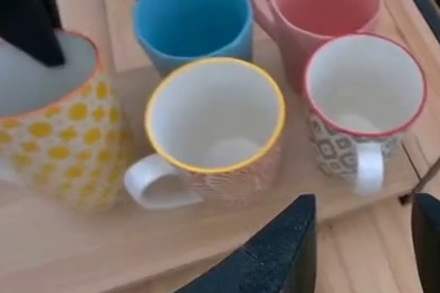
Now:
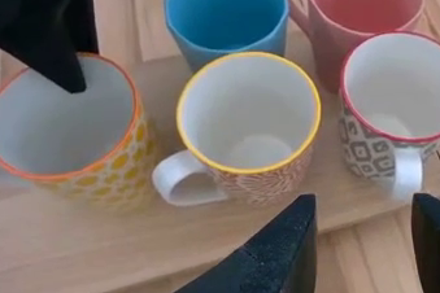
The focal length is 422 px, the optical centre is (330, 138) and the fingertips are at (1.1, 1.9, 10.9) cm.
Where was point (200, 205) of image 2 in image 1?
[175, 207]
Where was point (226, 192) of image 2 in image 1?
[198, 193]
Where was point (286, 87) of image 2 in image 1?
[251, 90]
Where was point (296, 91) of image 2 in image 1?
[261, 93]
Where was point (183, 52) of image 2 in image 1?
[152, 61]
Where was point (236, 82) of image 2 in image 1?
[203, 87]
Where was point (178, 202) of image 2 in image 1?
[152, 205]
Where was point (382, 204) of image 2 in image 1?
[352, 200]
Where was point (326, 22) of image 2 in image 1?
[289, 27]
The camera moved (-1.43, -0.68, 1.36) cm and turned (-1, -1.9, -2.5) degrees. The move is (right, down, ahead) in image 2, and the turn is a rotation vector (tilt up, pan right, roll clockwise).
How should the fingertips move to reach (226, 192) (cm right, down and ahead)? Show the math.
Same point in image 1: (198, 193)
Lens distortion: small
With the camera's turn undone = (198, 193) rotated by (1, 1.9, 2.5) degrees = (211, 180)
Disparity in x = 211 − 226 = -15 px
Pixels from centre = 211 − 330 = -119 px
Depth = (focal length × move right − pixels from centre × move ahead) ÷ disparity = (422 × (-1.43) − (-119) × 1.36) ÷ (-15) = (-603.46 − (-161.84)) ÷ (-15) = -441.62 ÷ (-15) = 29.4 cm
Right of the camera = (x − centre x) × depth ÷ focal length = (226 − 330) × 29.4 ÷ 422 = -7.2 cm
Down from the camera = (y − centre y) × depth ÷ focal length = (192 − 138) × 29.4 ÷ 422 = 3.8 cm
Offset = (right, down, depth) − fingertips = (-7.2, 3.8, 29.4) − (1.1, 1.9, 10.9) = (-8.3, 1.9, 18.5) cm
Between the fingers? no
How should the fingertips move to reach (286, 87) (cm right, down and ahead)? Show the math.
Same point in image 1: (251, 90)
Lens distortion: small
With the camera's turn undone = (251, 90) rotated by (1, 1.9, 2.5) degrees = (268, 80)
Disparity in x = 268 − 286 = -18 px
Pixels from centre = 268 − 330 = -62 px
Depth = (focal length × move right − pixels from centre × move ahead) ÷ disparity = (422 × (-1.43) − (-62) × 1.36) ÷ (-18) = (-603.46 − (-84.32)) ÷ (-18) = -519.14 ÷ (-18) = 28.8 cm
Right of the camera = (x − centre x) × depth ÷ focal length = (286 − 330) × 28.8 ÷ 422 = -3.0 cm
Down from the camera = (y − centre y) × depth ÷ focal length = (87 − 138) × 28.8 ÷ 422 = -3.5 cm
Offset = (right, down, depth) − fingertips = (-3.0, -3.5, 28.8) − (1.1, 1.9, 10.9) = (-4.1, -5.4, 17.9) cm
Between the fingers? no
